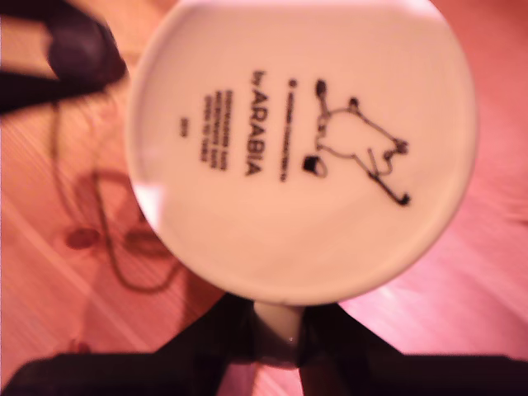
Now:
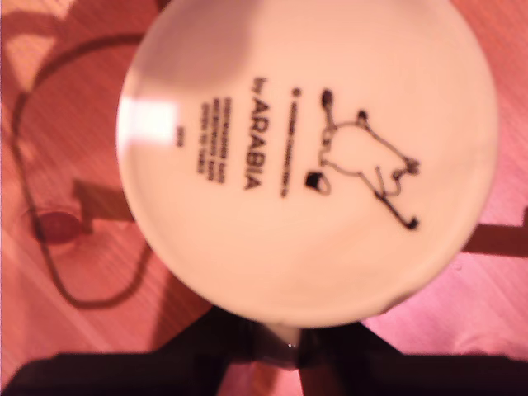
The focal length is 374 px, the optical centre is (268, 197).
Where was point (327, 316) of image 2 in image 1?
moved
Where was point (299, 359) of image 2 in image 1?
on the gripper
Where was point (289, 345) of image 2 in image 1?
moved
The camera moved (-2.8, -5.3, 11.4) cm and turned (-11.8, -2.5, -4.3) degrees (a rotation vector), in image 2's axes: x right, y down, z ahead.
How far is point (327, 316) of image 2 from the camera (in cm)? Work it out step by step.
Same point in image 1: it moved, so can't triangulate
Depth by eye ≈ 7.0 cm
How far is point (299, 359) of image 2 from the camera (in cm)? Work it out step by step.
Same point in image 1: it moves with the camera, so can't triangulate
Depth by eye ≈ 10.8 cm
